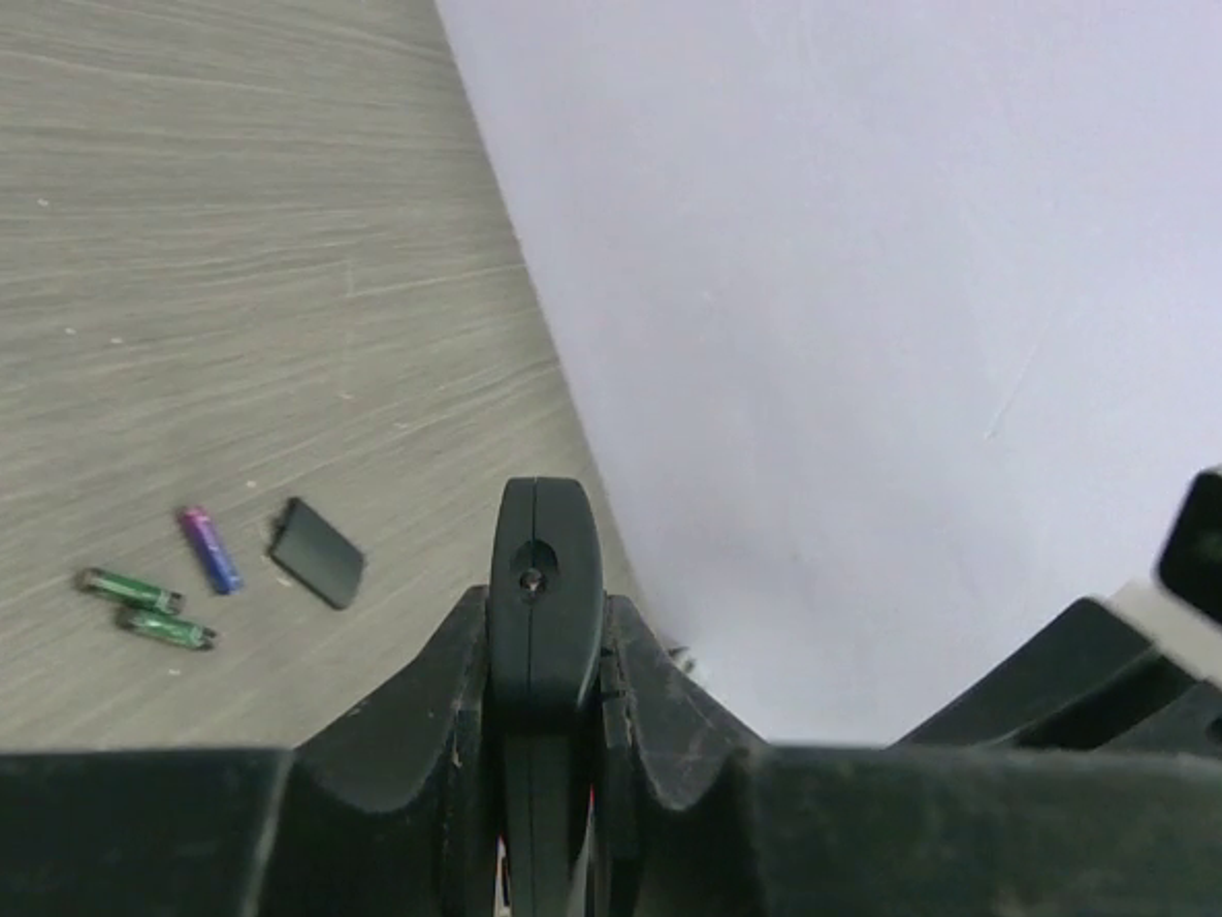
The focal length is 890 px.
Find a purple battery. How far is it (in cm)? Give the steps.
Position in the image: (195, 521)
Endpoints: (188, 506), (232, 592)
Apparent span = sqrt((232 - 188)^2 + (592 - 506)^2) = 97 px
True span ≈ 4.4 cm
Distance from the camera = focal length * true span / apparent span = 890 * 4.4 / 97 = 40.4 cm
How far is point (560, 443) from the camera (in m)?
0.734
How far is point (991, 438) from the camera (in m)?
0.678
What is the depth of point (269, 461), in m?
0.460
